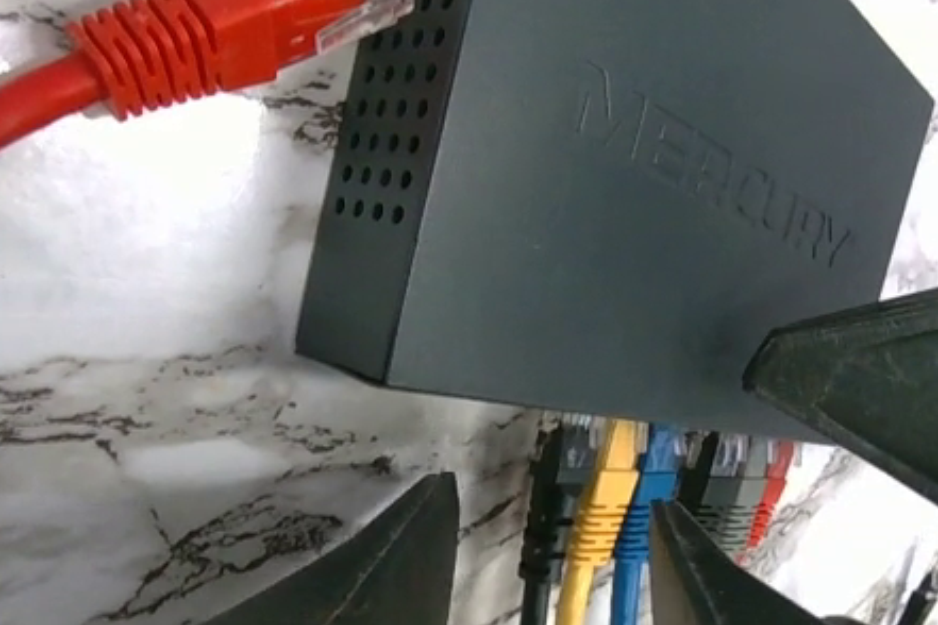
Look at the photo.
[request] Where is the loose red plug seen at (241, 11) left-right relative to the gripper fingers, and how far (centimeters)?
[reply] I'd say 3.5 centimeters to the left.
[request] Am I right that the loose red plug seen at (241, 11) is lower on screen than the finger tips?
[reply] No.
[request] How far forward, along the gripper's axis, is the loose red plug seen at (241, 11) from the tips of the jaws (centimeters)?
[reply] Still 2.0 centimeters.
